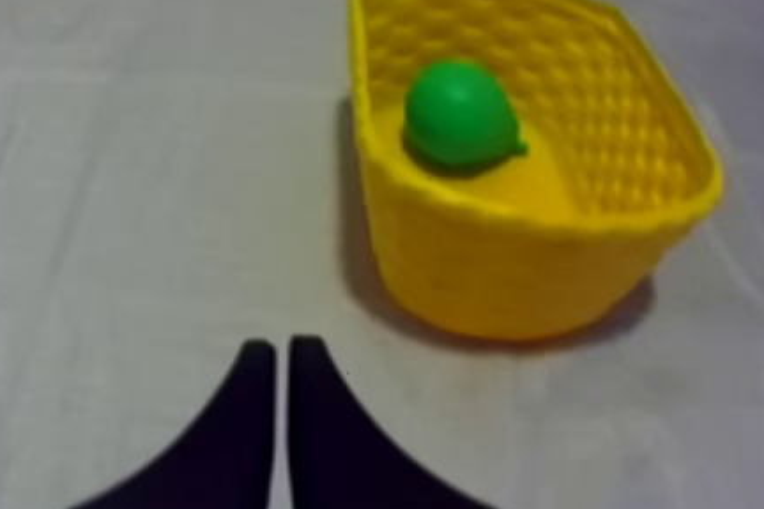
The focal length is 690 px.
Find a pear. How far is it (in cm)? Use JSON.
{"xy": [462, 115], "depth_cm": 37.6}
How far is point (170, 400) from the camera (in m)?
0.289
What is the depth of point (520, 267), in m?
0.273
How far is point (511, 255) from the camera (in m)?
0.267
